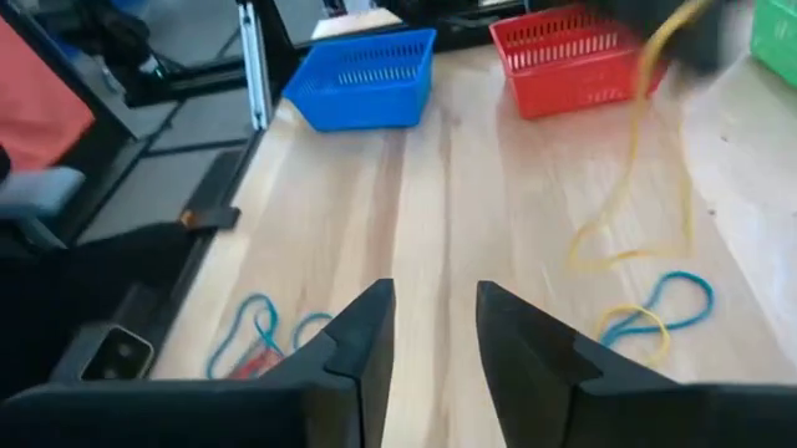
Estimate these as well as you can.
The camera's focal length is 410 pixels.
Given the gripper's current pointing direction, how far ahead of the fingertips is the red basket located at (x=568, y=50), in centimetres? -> Roughly 38cm
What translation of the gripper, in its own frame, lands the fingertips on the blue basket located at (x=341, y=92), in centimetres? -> Left 7cm, up 4cm and forward 34cm
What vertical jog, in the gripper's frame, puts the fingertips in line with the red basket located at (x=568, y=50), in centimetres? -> Up 8cm
